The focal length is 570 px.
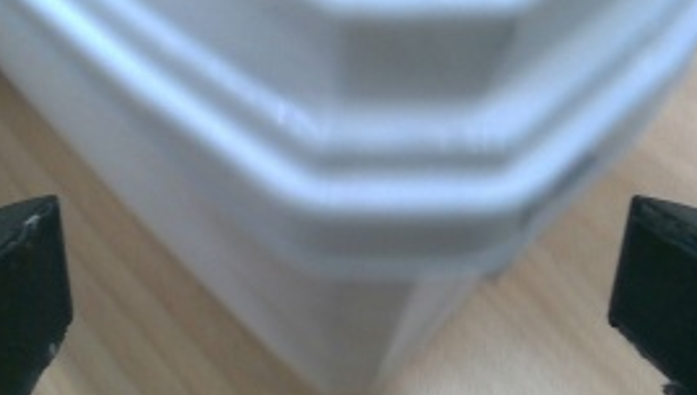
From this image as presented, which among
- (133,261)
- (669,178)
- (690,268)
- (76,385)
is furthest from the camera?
(669,178)

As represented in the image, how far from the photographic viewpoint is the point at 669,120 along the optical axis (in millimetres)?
223

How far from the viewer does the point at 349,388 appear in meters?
0.157

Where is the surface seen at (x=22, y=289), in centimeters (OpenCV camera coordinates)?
(-4.3, 1.2, 7.0)

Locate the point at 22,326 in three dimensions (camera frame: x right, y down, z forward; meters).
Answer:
(-0.043, 0.017, 0.071)

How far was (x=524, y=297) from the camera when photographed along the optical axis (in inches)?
7.23

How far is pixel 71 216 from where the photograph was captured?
19.1 centimetres

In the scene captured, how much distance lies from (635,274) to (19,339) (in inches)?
3.44

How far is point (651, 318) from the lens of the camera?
8.7 cm

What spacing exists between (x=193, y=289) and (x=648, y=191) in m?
0.159

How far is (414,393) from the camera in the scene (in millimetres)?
167

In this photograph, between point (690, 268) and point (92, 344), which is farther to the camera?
point (92, 344)

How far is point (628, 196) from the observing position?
0.205 meters

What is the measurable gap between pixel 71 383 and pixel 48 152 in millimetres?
91

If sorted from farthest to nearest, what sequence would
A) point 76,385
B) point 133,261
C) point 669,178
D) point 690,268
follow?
point 669,178 > point 133,261 > point 76,385 > point 690,268

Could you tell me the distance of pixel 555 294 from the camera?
0.185 m

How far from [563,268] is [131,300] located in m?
0.139

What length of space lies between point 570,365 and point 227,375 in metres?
0.101

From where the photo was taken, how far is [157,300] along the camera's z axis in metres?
0.177

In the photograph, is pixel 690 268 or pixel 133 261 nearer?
pixel 690 268

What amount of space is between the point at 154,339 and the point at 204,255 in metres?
0.035

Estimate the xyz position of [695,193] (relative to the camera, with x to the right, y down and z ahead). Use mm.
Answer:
(118, -2, 206)

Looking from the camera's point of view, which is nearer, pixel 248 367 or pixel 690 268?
pixel 690 268
